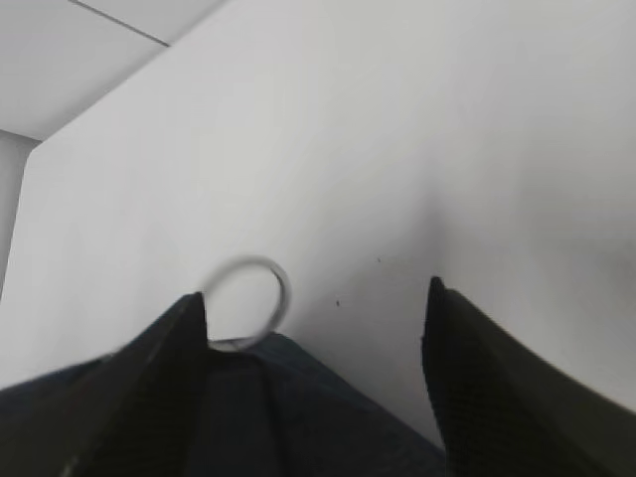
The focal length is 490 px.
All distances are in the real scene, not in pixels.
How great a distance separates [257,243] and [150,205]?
16.1 centimetres

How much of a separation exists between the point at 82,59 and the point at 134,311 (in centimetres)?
26.7

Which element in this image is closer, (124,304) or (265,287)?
(265,287)

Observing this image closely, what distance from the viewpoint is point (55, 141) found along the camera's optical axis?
0.65m

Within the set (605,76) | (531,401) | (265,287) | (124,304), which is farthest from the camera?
(124,304)

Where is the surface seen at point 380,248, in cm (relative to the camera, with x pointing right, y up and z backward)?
(2.7, -1.3, -21.8)

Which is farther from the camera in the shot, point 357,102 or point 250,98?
point 250,98

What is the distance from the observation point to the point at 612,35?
162mm

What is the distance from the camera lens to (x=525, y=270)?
170 mm

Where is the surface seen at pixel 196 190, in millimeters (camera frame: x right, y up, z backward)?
(-91, 22, -357)

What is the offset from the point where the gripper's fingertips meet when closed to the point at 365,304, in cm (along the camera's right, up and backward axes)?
(2.1, -1.3, -9.9)

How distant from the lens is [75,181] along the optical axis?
56.0cm

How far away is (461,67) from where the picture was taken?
0.663ft

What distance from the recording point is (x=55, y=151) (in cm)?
64.2

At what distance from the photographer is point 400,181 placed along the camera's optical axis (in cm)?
21.5

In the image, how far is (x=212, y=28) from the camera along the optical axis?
1.250 feet

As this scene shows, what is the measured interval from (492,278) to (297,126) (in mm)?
147

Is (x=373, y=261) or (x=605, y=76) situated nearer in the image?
(x=605, y=76)

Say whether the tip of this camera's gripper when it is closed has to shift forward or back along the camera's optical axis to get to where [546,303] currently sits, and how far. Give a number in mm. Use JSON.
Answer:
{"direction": "forward", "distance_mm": 43}

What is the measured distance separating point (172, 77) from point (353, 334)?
11.80 inches

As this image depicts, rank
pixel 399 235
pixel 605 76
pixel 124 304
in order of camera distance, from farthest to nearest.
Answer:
pixel 124 304 > pixel 399 235 > pixel 605 76

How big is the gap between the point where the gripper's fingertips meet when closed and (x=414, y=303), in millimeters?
90

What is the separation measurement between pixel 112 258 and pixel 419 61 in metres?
0.34

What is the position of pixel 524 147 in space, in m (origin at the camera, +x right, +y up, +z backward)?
(0.073, 0.026, -0.176)

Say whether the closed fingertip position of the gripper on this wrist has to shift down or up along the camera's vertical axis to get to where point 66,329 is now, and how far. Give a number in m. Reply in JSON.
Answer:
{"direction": "down", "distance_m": 0.084}

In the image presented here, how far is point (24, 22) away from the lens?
43.0 centimetres

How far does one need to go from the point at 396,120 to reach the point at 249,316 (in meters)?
0.14
